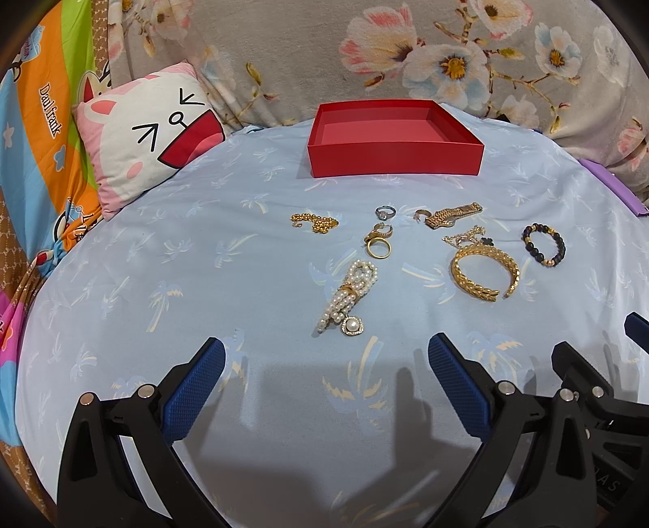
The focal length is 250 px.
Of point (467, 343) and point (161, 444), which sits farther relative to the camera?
point (467, 343)

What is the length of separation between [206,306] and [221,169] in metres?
0.333

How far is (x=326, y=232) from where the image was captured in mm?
230

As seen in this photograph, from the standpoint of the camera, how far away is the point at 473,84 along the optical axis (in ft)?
1.322

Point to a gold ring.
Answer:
(379, 247)

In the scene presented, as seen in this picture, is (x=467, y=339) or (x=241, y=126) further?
(x=241, y=126)

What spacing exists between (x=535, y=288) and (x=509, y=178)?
23.0 cm

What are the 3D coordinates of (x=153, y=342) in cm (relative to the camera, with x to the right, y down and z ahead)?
(-13.9, 6.4, 15.9)

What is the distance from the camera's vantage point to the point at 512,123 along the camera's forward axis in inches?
17.27

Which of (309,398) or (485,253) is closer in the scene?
(309,398)

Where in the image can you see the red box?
(395,140)

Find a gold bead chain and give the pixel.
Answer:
(314, 221)

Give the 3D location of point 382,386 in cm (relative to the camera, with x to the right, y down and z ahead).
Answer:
(3.2, 6.8, 12.4)

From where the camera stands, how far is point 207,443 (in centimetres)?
10.6

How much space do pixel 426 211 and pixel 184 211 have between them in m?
0.313

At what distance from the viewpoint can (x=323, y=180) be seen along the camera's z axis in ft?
1.033

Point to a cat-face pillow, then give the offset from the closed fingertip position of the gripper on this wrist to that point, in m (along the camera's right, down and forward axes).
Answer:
(148,130), offset (-0.375, -0.318, 0.244)

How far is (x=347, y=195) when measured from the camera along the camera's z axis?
0.913 feet

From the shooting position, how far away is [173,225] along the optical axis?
0.286m

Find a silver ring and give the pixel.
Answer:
[385,212]

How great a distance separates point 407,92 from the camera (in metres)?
0.475

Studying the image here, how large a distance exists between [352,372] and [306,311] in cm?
5.4

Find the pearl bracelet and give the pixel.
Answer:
(348,300)
